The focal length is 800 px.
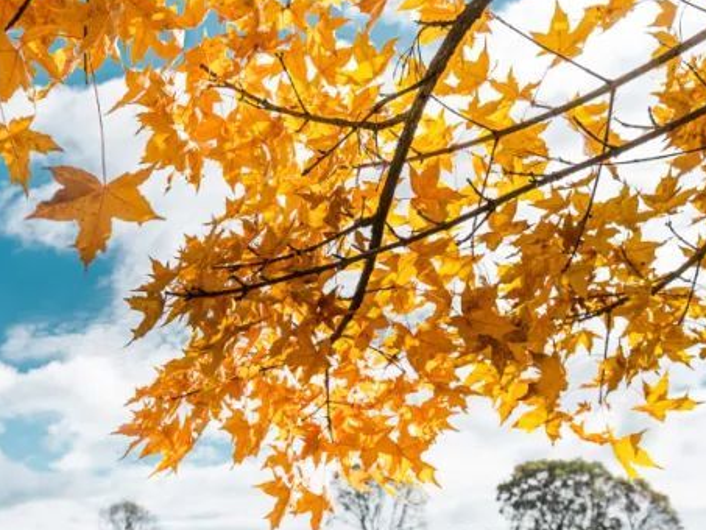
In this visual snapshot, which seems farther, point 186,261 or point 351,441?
point 351,441

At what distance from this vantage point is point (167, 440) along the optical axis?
3.79 ft

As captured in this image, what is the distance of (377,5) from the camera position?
1.40 metres

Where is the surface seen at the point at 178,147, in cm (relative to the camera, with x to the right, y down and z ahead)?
(-26, -17, 118)

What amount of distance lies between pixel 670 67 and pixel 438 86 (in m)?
0.46

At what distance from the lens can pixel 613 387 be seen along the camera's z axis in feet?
3.94

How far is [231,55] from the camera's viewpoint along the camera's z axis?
127 centimetres

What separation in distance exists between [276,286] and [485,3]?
41 cm

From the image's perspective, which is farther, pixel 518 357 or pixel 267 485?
pixel 267 485

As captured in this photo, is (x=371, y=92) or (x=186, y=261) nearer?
(x=186, y=261)

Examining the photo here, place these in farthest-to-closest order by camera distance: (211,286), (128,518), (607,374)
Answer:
(128,518)
(607,374)
(211,286)

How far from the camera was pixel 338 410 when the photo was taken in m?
1.32

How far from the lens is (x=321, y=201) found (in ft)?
3.86

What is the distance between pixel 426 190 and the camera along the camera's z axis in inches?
45.1

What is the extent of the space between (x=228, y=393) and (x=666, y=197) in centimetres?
65

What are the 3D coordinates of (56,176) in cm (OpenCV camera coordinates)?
(-30, -9, 80)

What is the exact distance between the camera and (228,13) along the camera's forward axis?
1.28m

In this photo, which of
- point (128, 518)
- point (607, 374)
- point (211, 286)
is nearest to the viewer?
point (211, 286)

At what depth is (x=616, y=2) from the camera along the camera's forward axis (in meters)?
1.31

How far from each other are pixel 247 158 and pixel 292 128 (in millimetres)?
92

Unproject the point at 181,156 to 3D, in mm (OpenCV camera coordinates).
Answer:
(-256, -160, 1193)

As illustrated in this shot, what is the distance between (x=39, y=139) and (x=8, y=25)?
141 millimetres

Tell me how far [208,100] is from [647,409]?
2.54 feet
